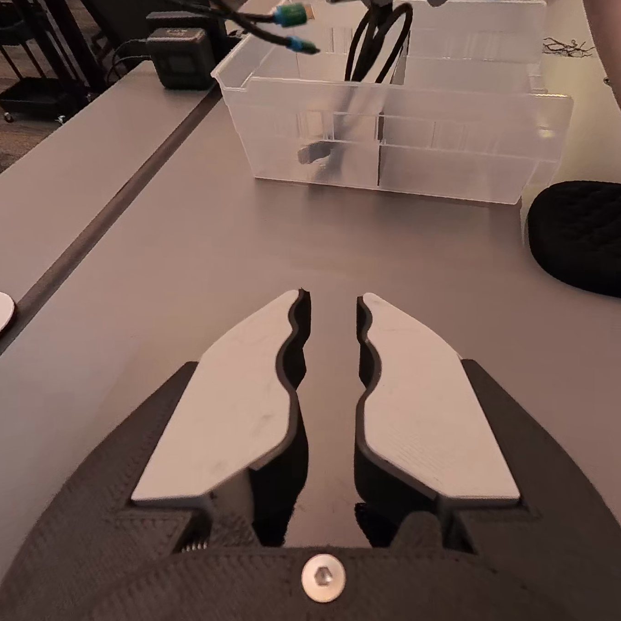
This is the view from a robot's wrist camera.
- Judging by depth only, is point column 596, row 226 nearer to the viewer than point column 479, row 195? True or false?
- true
- closer one? point column 27, row 385 / point column 322, row 506
- point column 322, row 506
- Is the separation between point column 414, row 128 and the camera under 200 mm? True or false?
- false
- How far apart are point column 322, row 506 and point column 583, row 499 in real space, point to point, in mm?
- roughly 170 mm
- Which is at less depth: point column 583, row 499 or point column 464, row 275?
- point column 583, row 499
- Give me the direct distance from point column 464, row 275 to point column 414, row 128. (in mm)
- roughly 128 mm
